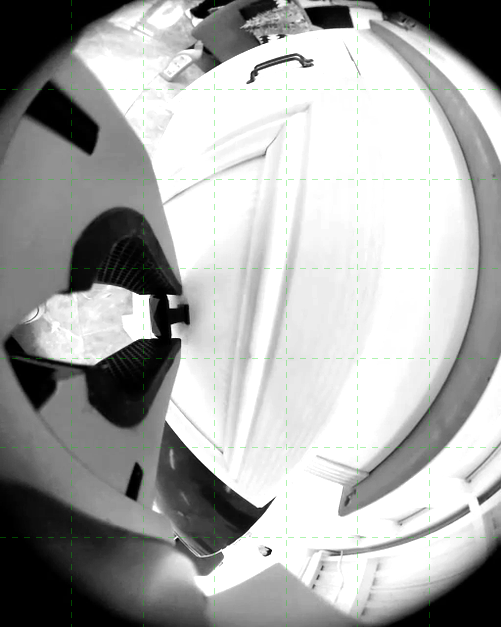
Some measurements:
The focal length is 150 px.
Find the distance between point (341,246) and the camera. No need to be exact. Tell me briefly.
Roughly 2 in from the viewpoint.
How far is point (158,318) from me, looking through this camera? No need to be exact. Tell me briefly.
4 in from the camera.
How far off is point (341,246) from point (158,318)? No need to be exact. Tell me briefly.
About 4 in, straight-line.
